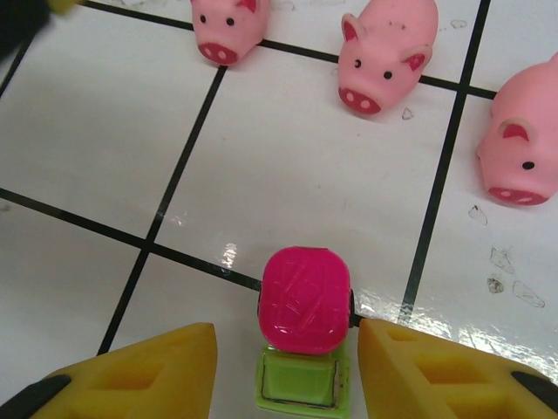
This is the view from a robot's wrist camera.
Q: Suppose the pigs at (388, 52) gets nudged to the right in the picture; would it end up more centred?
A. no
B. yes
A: A
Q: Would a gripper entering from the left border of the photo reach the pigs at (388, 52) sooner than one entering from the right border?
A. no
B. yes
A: A
